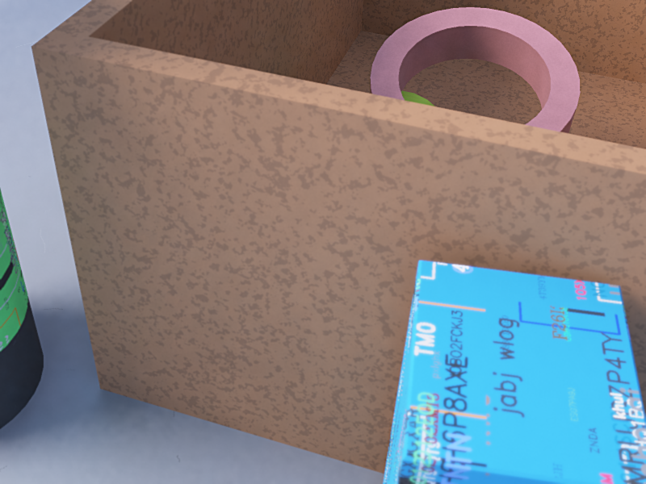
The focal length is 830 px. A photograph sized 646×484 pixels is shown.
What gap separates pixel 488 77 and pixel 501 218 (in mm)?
381

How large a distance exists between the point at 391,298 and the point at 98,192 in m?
0.111

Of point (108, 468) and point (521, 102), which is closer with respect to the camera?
point (108, 468)

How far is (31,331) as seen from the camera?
362 mm

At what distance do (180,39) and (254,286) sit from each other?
4.40 inches

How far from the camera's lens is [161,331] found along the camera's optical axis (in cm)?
33.4

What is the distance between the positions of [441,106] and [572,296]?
0.347 meters

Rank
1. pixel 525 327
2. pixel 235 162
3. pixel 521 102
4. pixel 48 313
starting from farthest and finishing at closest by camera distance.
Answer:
pixel 521 102 > pixel 48 313 > pixel 235 162 > pixel 525 327

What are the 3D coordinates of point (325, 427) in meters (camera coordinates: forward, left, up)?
(0.340, -0.001, -0.076)

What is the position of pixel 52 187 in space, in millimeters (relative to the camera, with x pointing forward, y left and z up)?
(486, 160, 32)

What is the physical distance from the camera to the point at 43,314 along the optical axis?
40.8 centimetres

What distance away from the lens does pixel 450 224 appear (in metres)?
0.256

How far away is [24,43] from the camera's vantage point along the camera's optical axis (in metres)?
0.618

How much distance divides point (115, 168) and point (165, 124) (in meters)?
0.031

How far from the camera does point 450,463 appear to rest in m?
0.197

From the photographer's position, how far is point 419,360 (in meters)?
0.221

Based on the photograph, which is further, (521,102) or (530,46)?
(521,102)

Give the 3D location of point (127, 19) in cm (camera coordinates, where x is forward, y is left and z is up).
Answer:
(29.4, 6.9, 7.9)

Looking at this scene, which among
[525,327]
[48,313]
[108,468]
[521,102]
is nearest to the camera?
[525,327]

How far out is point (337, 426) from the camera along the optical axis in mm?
337

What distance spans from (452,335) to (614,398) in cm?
4.5

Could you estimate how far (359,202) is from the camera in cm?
26.2
